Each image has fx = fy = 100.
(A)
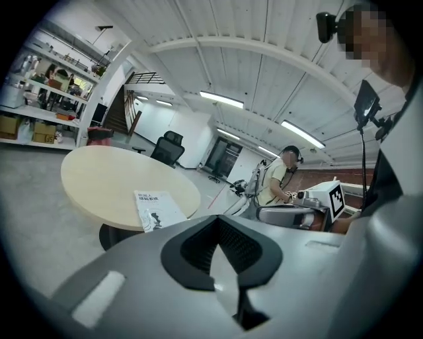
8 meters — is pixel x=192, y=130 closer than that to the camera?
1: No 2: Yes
2

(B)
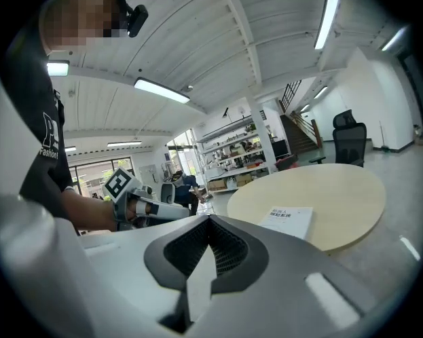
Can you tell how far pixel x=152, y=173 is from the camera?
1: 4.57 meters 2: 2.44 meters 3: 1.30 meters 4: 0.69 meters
1

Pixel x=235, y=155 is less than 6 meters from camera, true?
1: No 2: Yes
2

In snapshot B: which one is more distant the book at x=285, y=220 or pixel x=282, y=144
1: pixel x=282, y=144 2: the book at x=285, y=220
1

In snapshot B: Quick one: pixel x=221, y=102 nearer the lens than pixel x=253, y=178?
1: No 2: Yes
1

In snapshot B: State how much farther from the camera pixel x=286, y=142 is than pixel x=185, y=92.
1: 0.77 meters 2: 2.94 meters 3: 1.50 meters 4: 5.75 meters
3

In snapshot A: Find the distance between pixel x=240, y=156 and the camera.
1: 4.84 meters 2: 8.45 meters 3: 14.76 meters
1

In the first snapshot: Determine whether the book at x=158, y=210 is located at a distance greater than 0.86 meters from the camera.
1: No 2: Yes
1

